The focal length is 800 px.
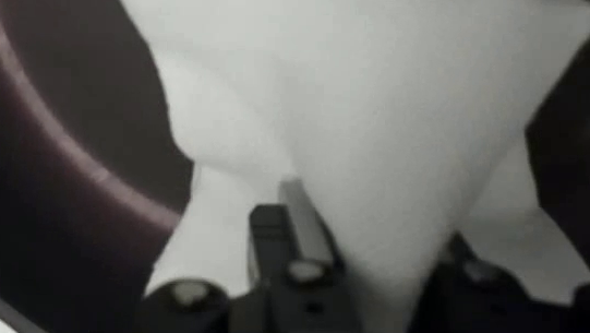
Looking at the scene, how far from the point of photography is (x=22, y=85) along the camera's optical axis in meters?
0.29

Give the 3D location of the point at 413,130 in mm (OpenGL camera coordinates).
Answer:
(21, 7, -148)

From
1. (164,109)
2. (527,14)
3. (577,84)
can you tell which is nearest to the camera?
(527,14)

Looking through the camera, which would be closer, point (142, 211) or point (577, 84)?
point (577, 84)

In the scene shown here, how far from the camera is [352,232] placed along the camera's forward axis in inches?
5.88

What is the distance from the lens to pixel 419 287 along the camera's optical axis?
0.14m

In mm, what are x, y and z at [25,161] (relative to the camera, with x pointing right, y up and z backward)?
(-102, 2, -292)

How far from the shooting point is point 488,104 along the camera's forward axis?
5.85 inches

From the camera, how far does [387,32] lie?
14.9 centimetres

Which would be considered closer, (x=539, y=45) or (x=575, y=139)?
(x=539, y=45)

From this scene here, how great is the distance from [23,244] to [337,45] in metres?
0.17

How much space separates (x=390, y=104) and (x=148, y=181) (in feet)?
0.55

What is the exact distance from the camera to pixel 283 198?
0.16 meters

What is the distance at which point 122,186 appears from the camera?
0.984ft

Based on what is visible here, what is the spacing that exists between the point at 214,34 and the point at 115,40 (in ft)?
0.42

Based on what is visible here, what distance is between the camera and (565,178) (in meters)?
0.27

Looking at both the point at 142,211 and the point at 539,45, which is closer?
the point at 539,45

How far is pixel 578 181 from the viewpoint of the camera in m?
0.27

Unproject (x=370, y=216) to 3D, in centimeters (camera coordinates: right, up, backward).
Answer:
(1.3, -0.9, -14.8)

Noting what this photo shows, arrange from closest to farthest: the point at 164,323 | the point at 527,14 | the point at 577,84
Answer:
the point at 164,323 → the point at 527,14 → the point at 577,84

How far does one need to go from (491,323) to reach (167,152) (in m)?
0.19

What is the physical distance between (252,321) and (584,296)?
51 millimetres

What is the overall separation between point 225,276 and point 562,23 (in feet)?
0.28
